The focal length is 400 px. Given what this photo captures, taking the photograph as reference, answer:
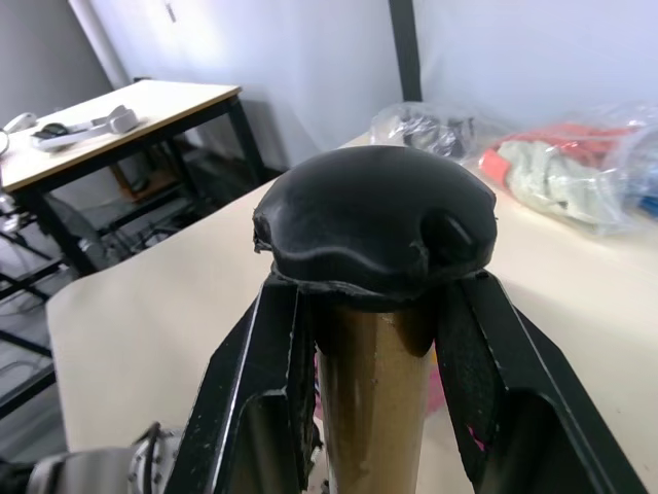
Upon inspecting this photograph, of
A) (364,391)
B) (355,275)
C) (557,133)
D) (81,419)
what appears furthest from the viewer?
(557,133)

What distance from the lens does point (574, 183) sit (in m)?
0.484

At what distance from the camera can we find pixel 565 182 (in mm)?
490

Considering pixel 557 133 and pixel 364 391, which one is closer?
pixel 364 391

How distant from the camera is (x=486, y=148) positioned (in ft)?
2.153

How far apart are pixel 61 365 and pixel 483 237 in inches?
24.39

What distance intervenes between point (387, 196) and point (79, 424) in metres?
0.513

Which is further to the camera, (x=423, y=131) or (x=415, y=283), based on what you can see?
(x=423, y=131)

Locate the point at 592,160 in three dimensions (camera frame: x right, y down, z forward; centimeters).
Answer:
(34.2, -11.4, 51.5)

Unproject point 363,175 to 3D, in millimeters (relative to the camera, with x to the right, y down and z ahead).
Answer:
(6, -12, 69)

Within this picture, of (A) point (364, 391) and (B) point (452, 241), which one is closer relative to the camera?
(B) point (452, 241)

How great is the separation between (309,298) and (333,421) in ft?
0.137

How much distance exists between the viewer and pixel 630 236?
18.30 inches

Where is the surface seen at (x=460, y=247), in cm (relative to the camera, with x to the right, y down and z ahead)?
(2.1, 0.0, 6.6)

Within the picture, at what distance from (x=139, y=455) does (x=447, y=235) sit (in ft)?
0.974

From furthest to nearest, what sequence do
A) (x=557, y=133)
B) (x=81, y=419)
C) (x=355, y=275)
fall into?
(x=557, y=133) → (x=81, y=419) → (x=355, y=275)

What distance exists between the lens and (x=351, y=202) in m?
0.066

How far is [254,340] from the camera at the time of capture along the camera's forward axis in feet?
0.209

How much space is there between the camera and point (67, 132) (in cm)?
136.8

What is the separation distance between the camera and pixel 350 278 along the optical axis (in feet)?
0.207

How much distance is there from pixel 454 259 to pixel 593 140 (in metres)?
0.591

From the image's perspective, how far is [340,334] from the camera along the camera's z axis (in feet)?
0.261
